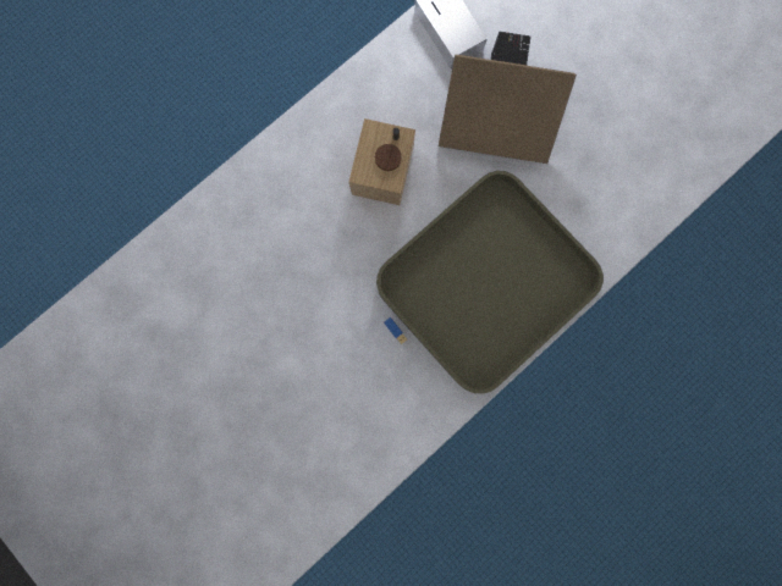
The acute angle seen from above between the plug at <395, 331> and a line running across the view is 52°.
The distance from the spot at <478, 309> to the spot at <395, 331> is 13.2 cm.
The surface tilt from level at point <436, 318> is 0°.
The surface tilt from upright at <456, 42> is 90°.
